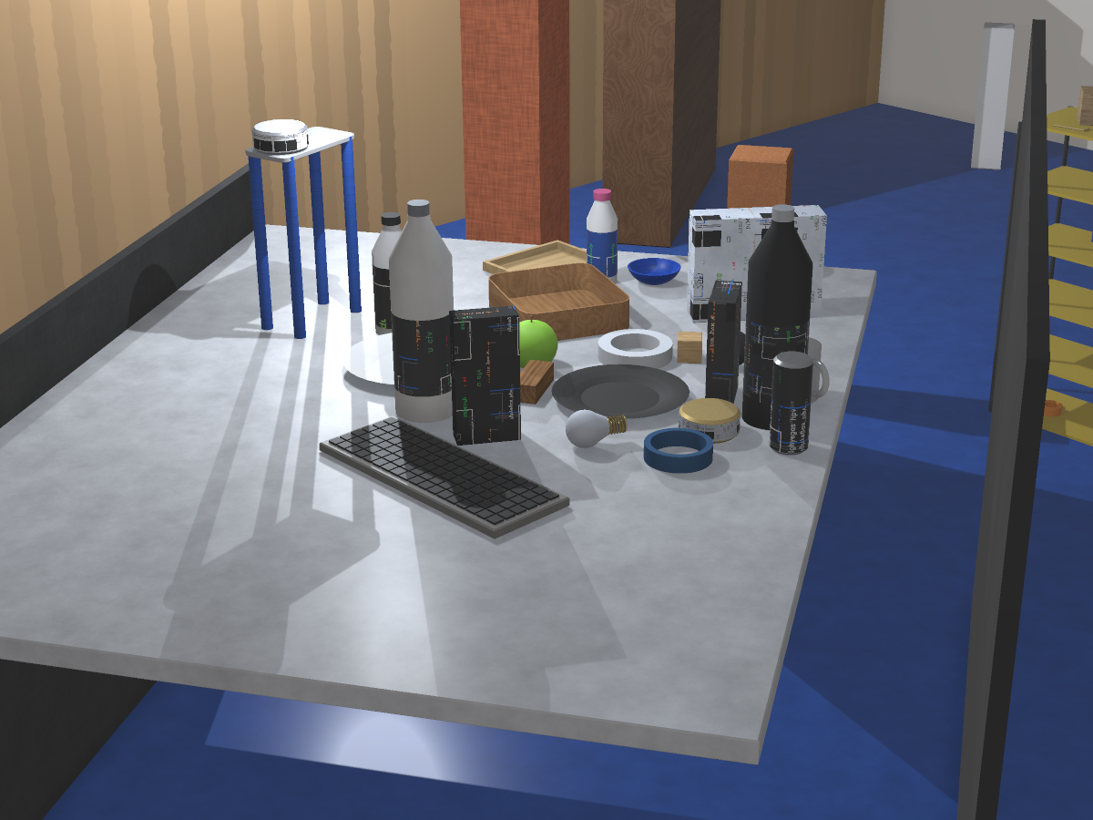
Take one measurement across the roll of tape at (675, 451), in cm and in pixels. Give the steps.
True span ≈ 9.1 cm
Edge pixels: (644, 451), (712, 451)
Span in pixels = 712 − 644 = 68 px
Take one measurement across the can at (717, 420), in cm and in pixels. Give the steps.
True span ≈ 8.4 cm
Edge pixels: (679, 420), (740, 420)
Span in pixels = 740 − 679 = 61 px
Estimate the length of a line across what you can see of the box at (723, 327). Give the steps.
True span ≈ 16.9 cm
Edge pixels: (720, 399), (725, 280)
Span in pixels = √((725 − 720)² + (399 − 280)²) = 119 px
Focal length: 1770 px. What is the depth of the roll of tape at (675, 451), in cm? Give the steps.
Distance from the camera = focal length × true span / span in pixels = 1770 × 9.1 / 68 = 236.9 cm
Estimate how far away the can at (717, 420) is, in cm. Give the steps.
Distance from the camera = focal length × true span / span in pixels = 1770 × 8.4 / 61 = 243.7 cm
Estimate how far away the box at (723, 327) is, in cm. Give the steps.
Distance from the camera = focal length × true span / span in pixels = 1770 × 16.9 / 119 = 251.4 cm
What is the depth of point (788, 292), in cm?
239.6
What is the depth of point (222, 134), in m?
4.778
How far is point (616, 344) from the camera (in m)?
2.749
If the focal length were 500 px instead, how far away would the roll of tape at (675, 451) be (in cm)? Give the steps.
Distance from the camera = focal length × true span / span in pixels = 500 × 9.1 / 68 = 66.9 cm
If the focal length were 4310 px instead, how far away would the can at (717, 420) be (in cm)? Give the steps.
Distance from the camera = focal length × true span / span in pixels = 4310 × 8.4 / 61 = 593.5 cm
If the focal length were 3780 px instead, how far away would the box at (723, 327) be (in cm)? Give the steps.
Distance from the camera = focal length × true span / span in pixels = 3780 × 16.9 / 119 = 536.8 cm
